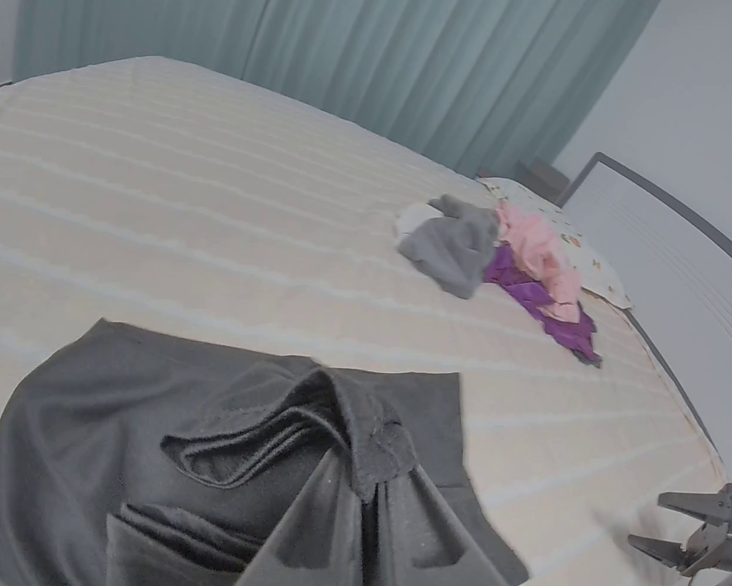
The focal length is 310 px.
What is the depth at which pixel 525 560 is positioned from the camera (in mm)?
195

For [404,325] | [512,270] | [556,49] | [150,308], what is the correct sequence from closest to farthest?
[150,308] < [404,325] < [512,270] < [556,49]

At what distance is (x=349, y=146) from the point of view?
82.7 cm

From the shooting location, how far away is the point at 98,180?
0.975 ft

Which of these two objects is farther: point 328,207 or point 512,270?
point 512,270

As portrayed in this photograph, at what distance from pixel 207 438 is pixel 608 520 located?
17.23 inches

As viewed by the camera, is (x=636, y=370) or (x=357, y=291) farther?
(x=636, y=370)

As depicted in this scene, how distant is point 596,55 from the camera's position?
1.085m

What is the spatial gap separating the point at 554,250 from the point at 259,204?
0.508 m

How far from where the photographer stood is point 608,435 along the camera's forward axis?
372 millimetres

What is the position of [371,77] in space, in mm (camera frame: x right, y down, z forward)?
(23, -1013, 1260)

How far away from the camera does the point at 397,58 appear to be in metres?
1.204

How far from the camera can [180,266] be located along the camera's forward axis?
0.899 feet

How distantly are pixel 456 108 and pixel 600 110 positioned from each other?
80.6 cm

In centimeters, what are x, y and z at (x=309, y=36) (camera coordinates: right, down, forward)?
(-25.9, -115.7, 112.7)

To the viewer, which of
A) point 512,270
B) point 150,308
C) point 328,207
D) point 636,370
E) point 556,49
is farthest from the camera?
point 556,49

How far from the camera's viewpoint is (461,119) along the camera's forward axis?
139.7cm

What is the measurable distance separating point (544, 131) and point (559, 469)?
5.723 feet

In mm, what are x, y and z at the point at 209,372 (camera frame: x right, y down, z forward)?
(-115, 58, 207)

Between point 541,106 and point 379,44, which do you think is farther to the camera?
point 541,106

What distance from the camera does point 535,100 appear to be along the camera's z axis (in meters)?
1.307

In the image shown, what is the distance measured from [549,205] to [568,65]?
0.803 meters

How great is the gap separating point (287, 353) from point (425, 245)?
0.287m
